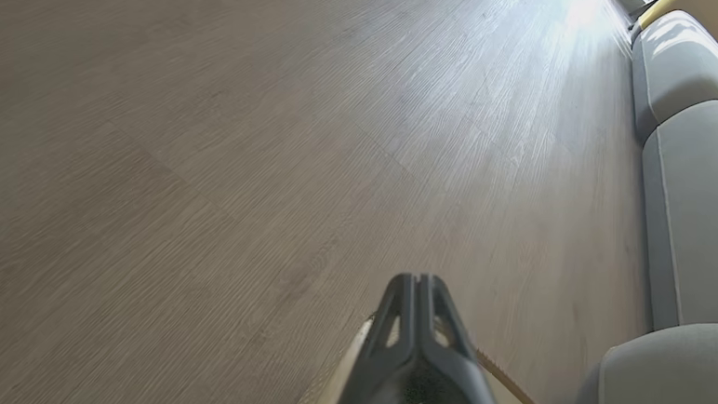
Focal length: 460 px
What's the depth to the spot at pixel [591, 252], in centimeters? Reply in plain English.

In this image, the depth of the spot at pixel [591, 252] is roughly 105.3cm.

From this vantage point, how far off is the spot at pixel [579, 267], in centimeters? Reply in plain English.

From the viewpoint of this photo, the spot at pixel [579, 267] is 98.6cm away.

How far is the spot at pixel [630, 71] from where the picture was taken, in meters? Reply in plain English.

From the lens, the spot at pixel [630, 71] is about 2.295m away.

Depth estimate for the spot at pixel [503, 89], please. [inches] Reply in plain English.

From the viewpoint of this photo, the spot at pixel [503, 89] is 49.6in away.

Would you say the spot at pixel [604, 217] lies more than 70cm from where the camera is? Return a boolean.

True

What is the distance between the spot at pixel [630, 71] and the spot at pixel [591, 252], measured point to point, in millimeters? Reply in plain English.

Straight-line distance, the spot at pixel [630, 71] to the spot at pixel [591, 252]: 1735mm.

